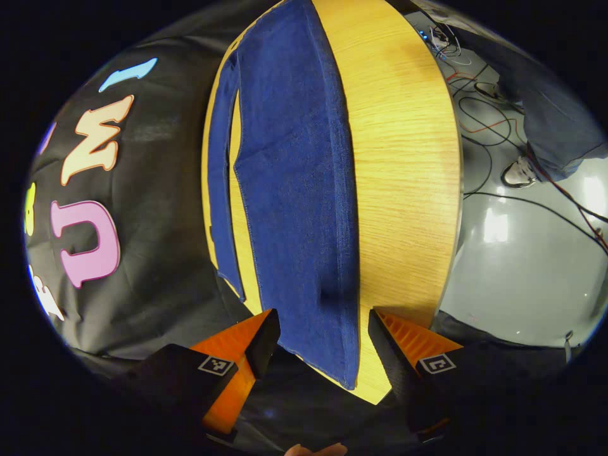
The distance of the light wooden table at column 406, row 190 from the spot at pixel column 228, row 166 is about 33.8 centimetres.
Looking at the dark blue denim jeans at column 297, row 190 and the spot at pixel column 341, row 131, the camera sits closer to the spot at pixel column 341, row 131.
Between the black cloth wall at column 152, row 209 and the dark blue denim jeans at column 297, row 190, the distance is 63.9 centimetres.
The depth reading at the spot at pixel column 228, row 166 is 34.7 centimetres.
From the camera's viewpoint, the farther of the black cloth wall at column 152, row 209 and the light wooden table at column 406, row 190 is the black cloth wall.
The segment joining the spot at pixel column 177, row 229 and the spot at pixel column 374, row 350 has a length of 72.6 centimetres.
